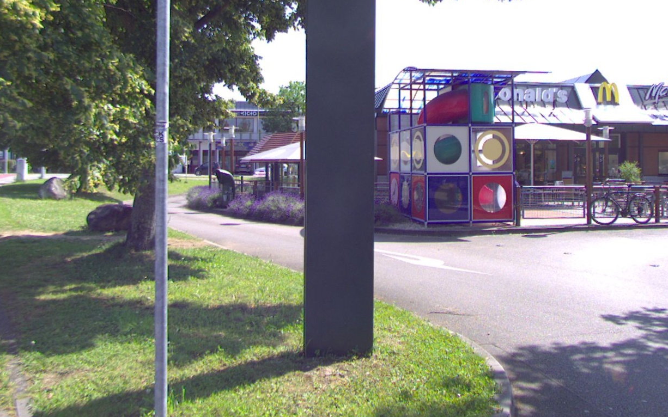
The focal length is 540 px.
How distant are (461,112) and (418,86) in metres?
2.56

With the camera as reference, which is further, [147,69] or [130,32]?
[130,32]

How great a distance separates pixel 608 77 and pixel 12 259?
2652cm

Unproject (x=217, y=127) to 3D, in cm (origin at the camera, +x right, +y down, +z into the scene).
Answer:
(-233, -158, 1079)

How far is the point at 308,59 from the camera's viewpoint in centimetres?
372

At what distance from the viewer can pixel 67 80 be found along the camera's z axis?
171 inches

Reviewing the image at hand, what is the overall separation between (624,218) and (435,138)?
19.2 ft

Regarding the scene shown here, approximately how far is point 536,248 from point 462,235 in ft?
8.27

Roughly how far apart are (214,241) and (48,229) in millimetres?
3140

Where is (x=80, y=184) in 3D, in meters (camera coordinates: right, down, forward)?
(-1.93, -0.18, 4.13)

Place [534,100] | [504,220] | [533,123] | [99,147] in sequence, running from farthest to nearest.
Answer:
[534,100], [533,123], [504,220], [99,147]

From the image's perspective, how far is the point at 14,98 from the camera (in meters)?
3.61

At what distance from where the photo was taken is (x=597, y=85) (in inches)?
1009

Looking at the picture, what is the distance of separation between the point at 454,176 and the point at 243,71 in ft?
25.3

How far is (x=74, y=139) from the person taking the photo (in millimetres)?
4280

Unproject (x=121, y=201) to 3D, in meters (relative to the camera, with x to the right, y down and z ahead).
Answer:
(-9.76, -0.34, 25.05)

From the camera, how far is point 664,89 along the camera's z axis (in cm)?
2512

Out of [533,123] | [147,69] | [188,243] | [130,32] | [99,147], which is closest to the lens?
[99,147]

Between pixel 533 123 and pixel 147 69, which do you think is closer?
pixel 147 69

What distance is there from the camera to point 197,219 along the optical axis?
17.0 metres

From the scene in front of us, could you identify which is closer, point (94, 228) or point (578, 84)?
point (94, 228)

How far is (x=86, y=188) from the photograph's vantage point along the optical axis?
13.8ft

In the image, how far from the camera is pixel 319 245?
36.0 ft
